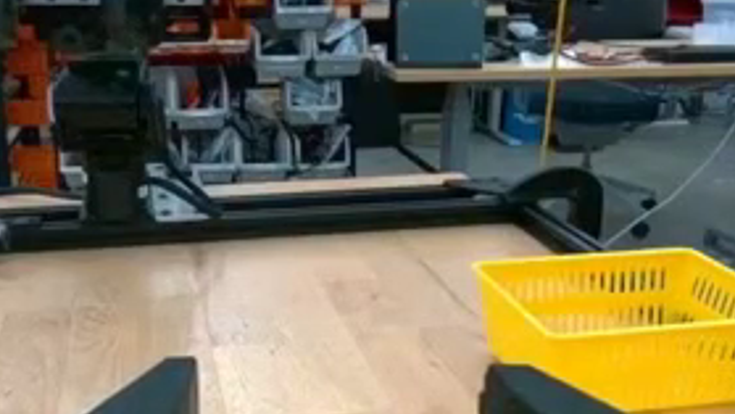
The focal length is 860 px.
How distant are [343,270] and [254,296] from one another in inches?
3.37

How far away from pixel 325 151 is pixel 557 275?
191.1cm

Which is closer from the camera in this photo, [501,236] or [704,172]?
[501,236]

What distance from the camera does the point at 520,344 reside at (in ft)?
1.591

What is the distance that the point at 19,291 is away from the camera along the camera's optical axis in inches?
23.99

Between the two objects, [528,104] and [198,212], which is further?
[528,104]

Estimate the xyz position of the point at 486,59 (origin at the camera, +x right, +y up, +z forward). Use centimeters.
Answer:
(31.7, 40.7, 244.3)

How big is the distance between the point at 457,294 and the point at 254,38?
71.48 inches

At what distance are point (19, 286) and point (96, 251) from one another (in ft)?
0.285

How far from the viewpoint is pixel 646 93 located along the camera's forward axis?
3.215m

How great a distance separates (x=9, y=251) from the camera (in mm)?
687

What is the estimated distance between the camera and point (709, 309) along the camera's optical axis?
1.802 ft

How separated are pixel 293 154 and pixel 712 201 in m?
2.069

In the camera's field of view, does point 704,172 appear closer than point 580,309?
No

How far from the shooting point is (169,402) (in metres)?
0.086

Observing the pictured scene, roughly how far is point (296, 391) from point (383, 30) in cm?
207.4

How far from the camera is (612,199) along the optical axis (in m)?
3.689

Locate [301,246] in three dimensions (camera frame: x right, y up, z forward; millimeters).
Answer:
(-59, -34, 728)

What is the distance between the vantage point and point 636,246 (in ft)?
10.657

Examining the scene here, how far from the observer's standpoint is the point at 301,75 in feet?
7.608

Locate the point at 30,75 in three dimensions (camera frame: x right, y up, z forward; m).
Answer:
(-1.087, 0.425, 2.630)

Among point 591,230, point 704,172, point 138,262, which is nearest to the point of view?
point 138,262

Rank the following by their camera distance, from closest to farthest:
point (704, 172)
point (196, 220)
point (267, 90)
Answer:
point (196, 220) → point (267, 90) → point (704, 172)
